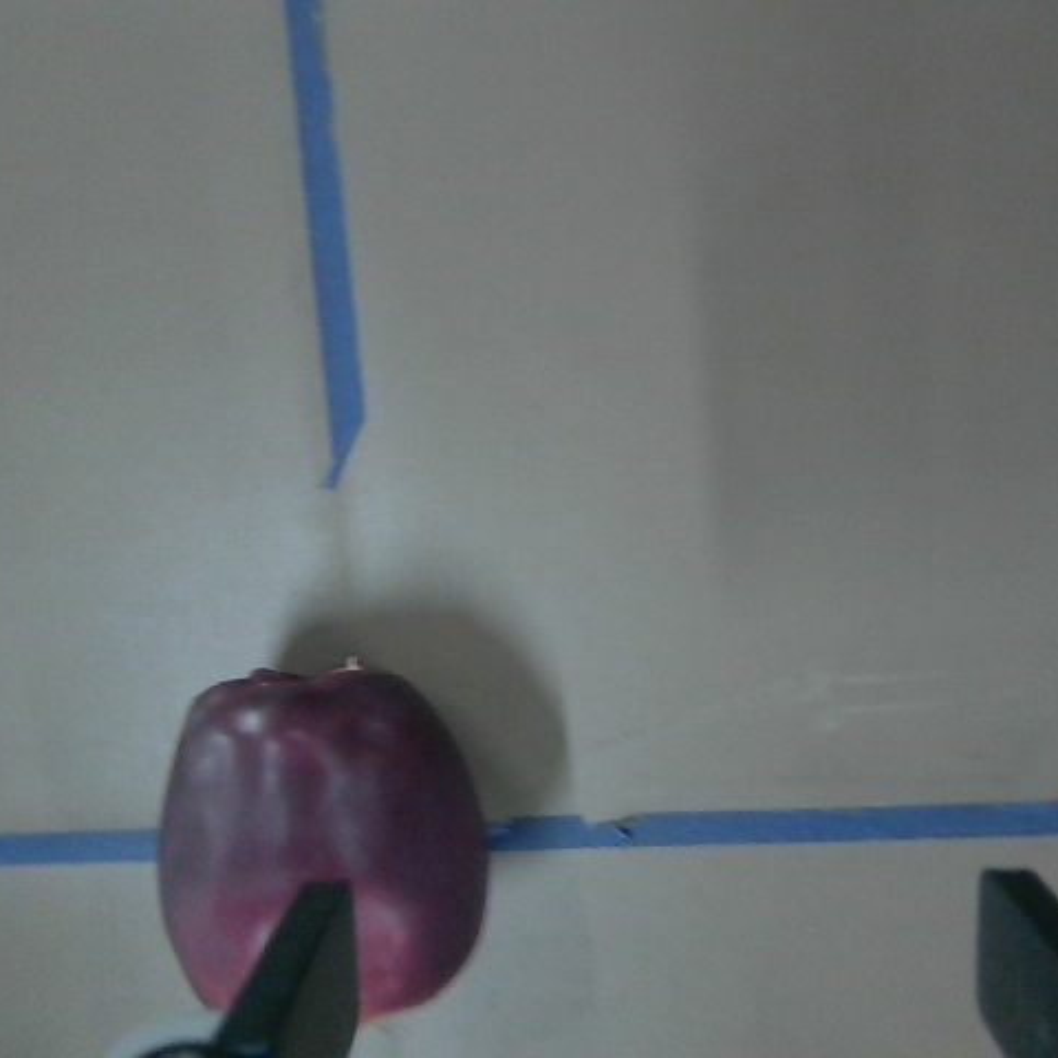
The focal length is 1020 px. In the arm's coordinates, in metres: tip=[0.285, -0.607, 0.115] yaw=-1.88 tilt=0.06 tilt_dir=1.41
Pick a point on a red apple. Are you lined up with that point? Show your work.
Red apple: pixel (327, 776)
Spot straight below the gripper: (659, 700)
Error right in the image: about -0.076 m
Error up in the image: about -0.004 m
Image right, in the arm's axes = (cos(yaw), sin(yaw)) = (cos(-1.88), sin(-1.88)) = (-0.304, -0.953)
Image up, in the arm's axes = (-sin(yaw), cos(yaw)) = (0.953, -0.304)
Move = error right * image right + error up * image up = -0.076 * (-0.304, -0.953) + (-0.004) * (0.953, -0.304) = (0.019, 0.074) m
Goal = tip + move = (0.285, -0.607) + (0.019, 0.074) = (0.304, -0.533) m
Length of the move = sqrt(0.019^2 + 0.074^2) = 0.076 m
Lined up (within 0.02 m)? 0.076 >= 0.02, so no
